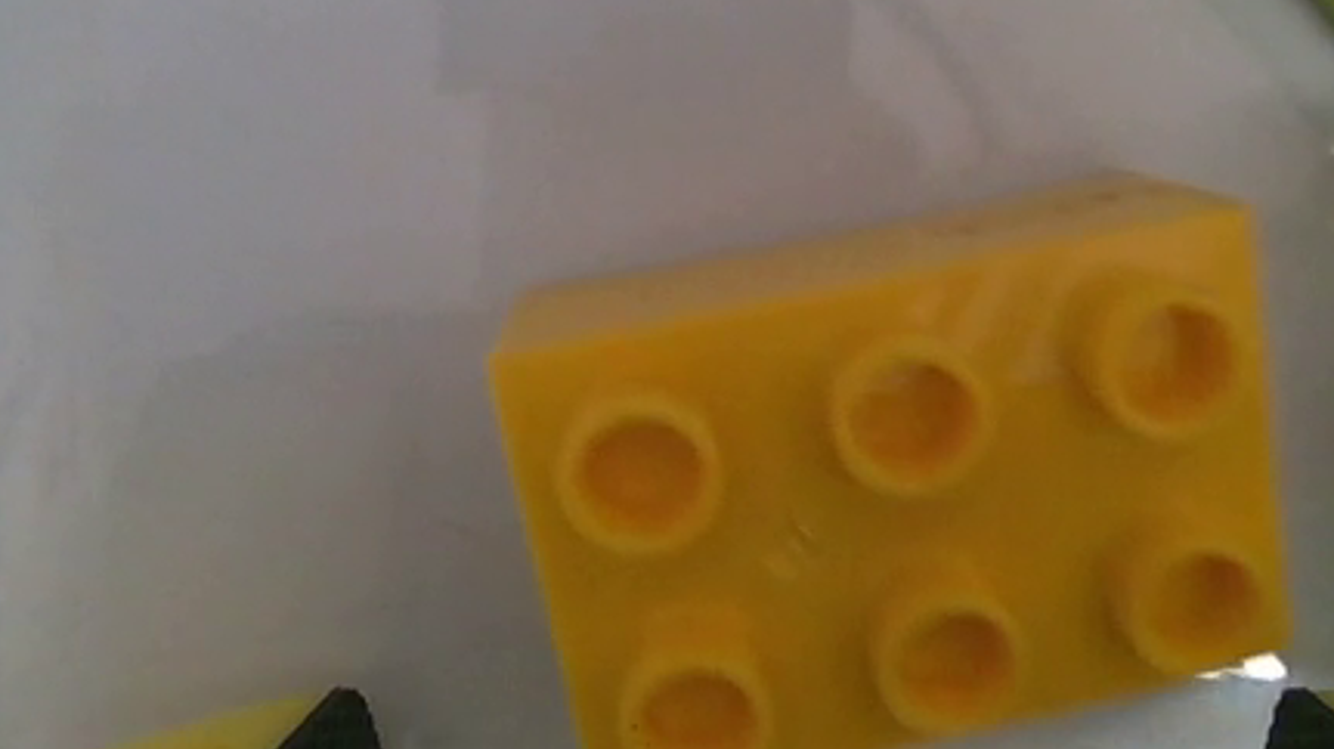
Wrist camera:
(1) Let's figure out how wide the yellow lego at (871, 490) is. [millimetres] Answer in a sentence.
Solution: The real-world width of the yellow lego at (871, 490) is close to 47 mm.
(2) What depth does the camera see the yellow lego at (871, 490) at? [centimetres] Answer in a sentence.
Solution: The yellow lego at (871, 490) sits 7.5 cm from the camera.
